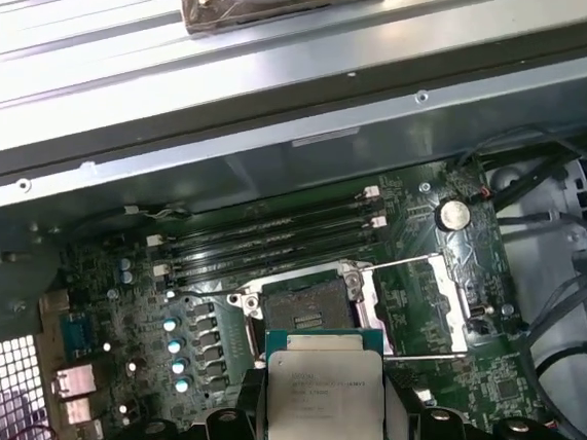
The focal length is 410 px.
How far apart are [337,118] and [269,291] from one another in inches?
6.51

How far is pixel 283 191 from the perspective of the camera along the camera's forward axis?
0.28 m

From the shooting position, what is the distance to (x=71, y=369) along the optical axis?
0.25 metres

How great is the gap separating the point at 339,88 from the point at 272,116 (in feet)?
0.08

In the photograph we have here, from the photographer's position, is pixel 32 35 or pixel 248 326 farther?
pixel 32 35

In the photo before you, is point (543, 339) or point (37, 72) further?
point (37, 72)

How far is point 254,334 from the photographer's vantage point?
0.902 ft

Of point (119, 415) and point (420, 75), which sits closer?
point (420, 75)

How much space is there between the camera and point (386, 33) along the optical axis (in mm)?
320

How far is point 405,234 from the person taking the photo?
28.1 centimetres

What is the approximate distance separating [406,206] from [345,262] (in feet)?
0.19

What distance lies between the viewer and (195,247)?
0.927ft

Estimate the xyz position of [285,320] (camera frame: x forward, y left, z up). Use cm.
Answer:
(27.4, 0.5, -6.8)

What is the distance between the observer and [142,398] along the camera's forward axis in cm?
27.5

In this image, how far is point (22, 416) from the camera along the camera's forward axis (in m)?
0.22

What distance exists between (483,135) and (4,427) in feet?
1.01

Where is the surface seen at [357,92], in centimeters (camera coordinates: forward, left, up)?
(13.8, -2.1, 4.3)

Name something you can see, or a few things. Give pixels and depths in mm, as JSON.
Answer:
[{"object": "cpu cover", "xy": [419, 304], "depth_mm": 276}]
